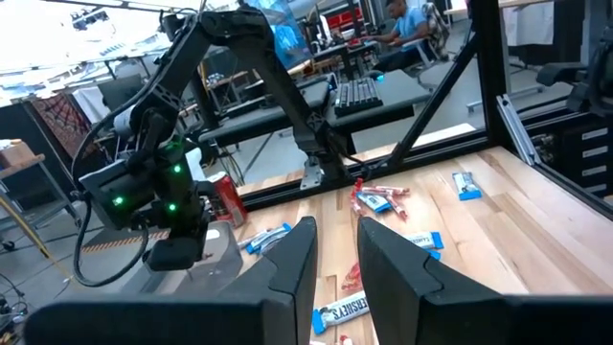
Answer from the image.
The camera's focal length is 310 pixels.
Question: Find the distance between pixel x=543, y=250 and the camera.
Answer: Around 382 mm.

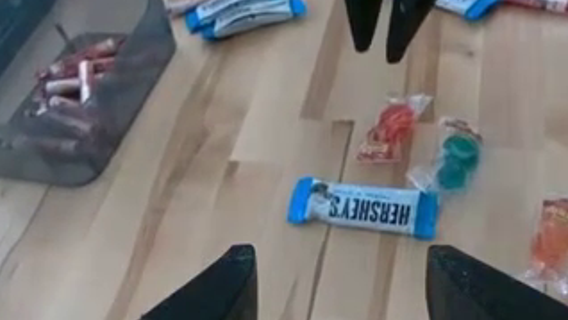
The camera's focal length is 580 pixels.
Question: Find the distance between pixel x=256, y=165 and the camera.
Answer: Around 422 mm.

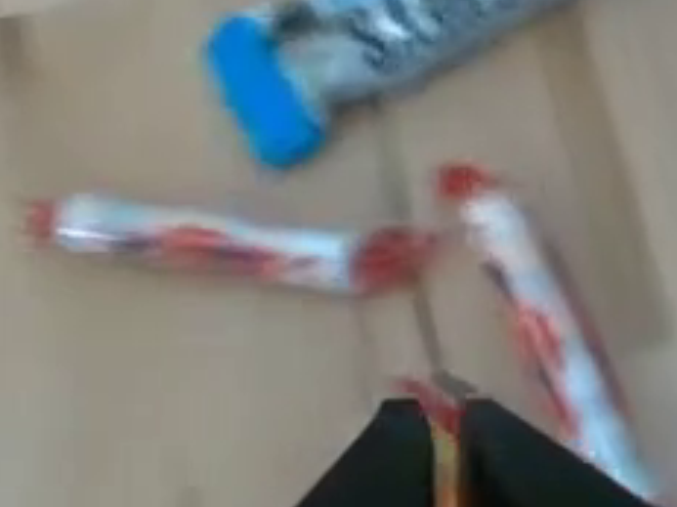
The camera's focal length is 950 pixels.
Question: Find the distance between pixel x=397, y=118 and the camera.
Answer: Around 197 mm.

